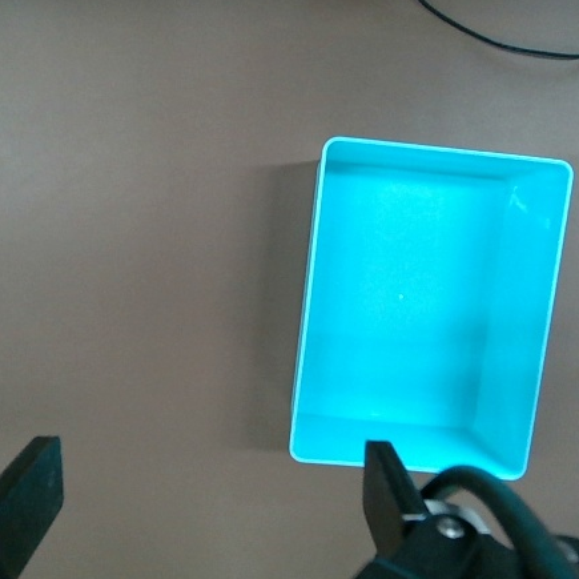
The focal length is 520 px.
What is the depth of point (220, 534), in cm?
62.4
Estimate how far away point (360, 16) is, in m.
0.56
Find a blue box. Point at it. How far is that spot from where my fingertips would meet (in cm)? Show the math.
Where the fingertips would meet: pixel (216, 450), depth ≈ 16.4 cm
Blue box: pixel (435, 246), depth ≈ 58.9 cm
Forward = object depth − fingertip depth = 58.9 − 16.4 = 42.5 cm
Right of the fingertips ≈ 22.3 cm
Down from the fingertips ≈ -7.8 cm
Total distance = √(forward² + right² + down²) = √(42.5² + 22.3² + (-7.8)²) = 48.6 cm
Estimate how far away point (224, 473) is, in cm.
61.6
